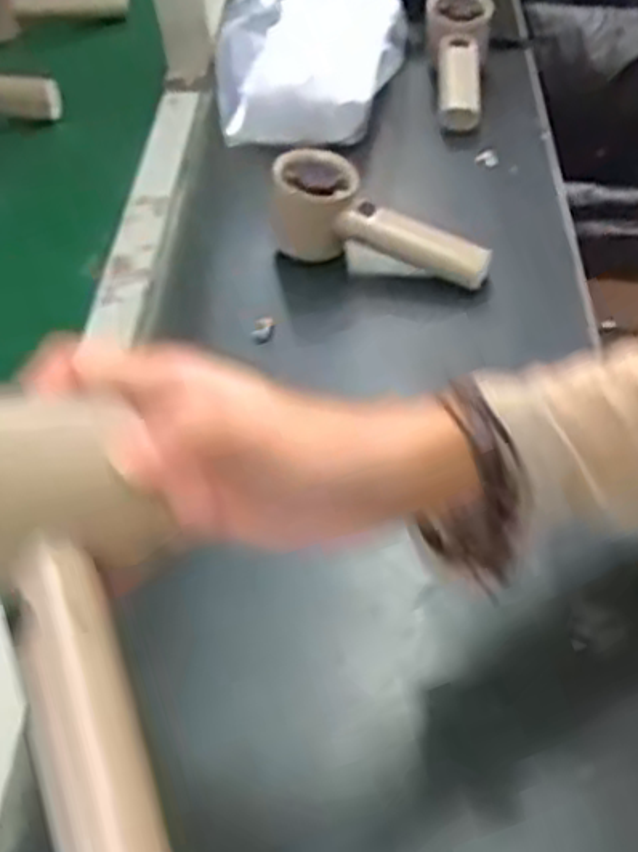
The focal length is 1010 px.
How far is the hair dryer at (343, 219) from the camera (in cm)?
71.0
